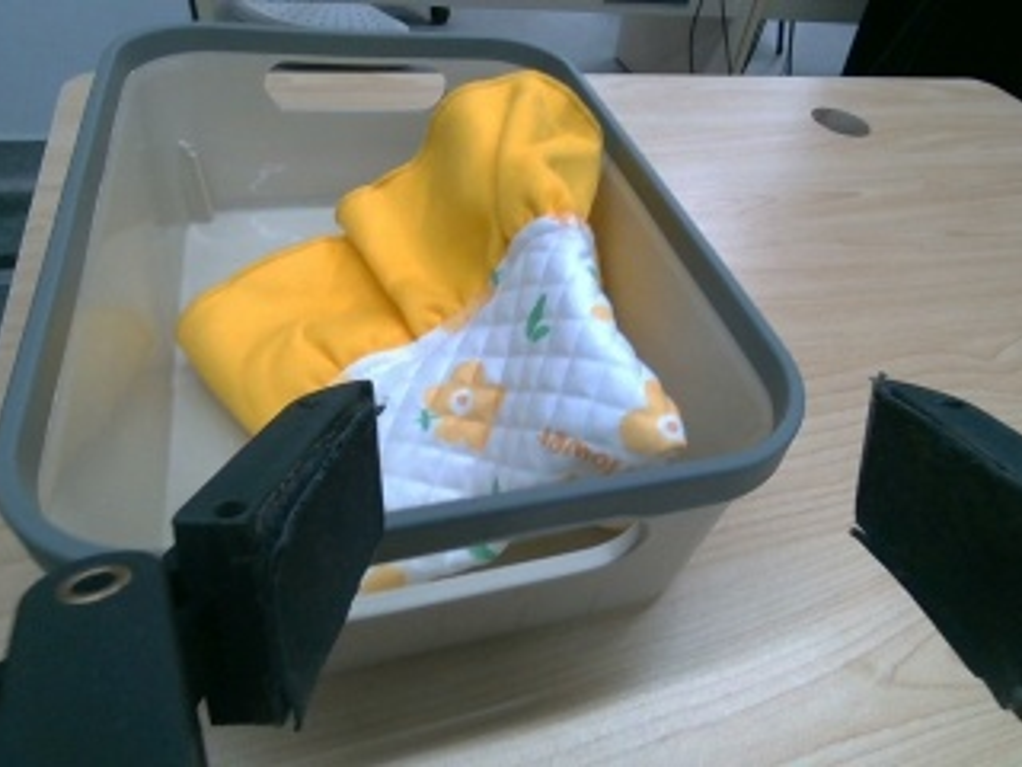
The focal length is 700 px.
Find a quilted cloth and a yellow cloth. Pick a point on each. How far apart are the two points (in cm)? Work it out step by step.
Quilted cloth: pixel (442, 302), depth ≈ 25.3 cm
Yellow cloth: pixel (343, 295), depth ≈ 27.0 cm
Offset across the image ≈ 4.2 cm
Depth offset = 27.0 − 25.3 = 1.7 cm
Total distance = √(offset across the image² + depth offset²) = √(4.2² + 1.7²) = 4.5 cm
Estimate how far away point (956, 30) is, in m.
1.184
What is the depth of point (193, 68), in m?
0.301
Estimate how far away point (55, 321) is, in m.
0.171
